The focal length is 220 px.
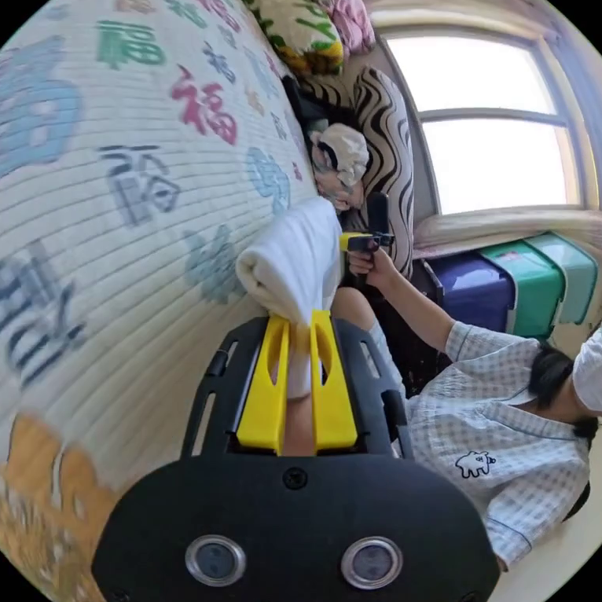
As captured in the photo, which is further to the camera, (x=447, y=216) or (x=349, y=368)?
(x=447, y=216)

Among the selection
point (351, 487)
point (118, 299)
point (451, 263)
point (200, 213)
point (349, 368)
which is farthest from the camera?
point (451, 263)

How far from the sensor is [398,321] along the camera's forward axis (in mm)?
818

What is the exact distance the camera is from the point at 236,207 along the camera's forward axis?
22.6 centimetres

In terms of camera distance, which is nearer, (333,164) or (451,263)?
(333,164)

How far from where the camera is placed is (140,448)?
0.096 meters

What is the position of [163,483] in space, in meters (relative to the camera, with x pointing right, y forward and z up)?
(-0.036, 0.039, -0.048)

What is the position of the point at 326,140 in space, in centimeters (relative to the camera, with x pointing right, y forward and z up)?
(7.5, 54.4, 46.8)

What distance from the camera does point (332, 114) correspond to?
611mm

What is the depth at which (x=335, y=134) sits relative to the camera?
0.546m

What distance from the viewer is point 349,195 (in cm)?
64.5

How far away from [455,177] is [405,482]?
5.336ft

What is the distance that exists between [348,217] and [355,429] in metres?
0.781

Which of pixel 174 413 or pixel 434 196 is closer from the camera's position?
pixel 174 413

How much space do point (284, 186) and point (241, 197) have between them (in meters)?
0.152

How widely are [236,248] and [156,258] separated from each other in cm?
9.6

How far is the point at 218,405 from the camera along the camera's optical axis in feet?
0.224

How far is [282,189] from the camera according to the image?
351mm

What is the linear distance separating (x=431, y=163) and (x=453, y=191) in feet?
0.881

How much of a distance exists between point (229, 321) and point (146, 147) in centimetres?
16.7

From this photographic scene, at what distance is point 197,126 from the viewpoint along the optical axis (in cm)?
17.1

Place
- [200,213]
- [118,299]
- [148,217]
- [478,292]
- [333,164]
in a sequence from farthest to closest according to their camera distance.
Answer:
[478,292] > [333,164] > [200,213] > [148,217] > [118,299]

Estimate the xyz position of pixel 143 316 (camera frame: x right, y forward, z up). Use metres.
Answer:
(-0.099, 0.117, -0.009)
